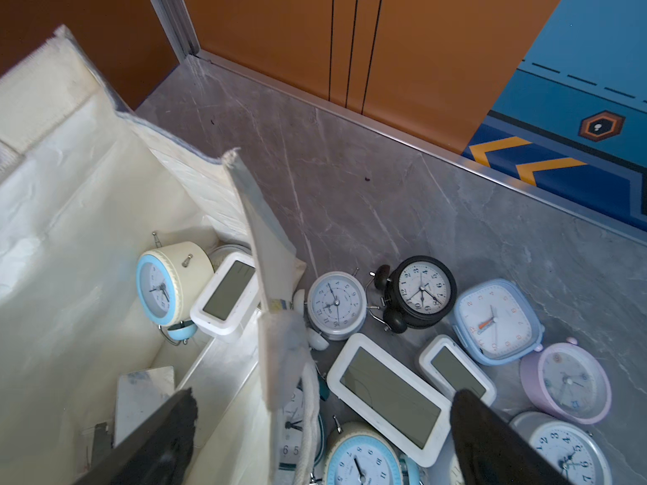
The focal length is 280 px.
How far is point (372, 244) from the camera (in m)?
0.441
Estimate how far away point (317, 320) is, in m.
0.346
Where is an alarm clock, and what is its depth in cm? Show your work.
Position in the image: (497, 325)
Opposite edges: (462, 343), (528, 303)
Apparent size = √((528 − 462)² + (343 − 303)²) = 77 px
Physical size ≈ 9.7 cm
Depth = focal length × physical size / apparent size = 280 × 9.7 / 77 = 35.3 cm
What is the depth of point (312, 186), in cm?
48.2
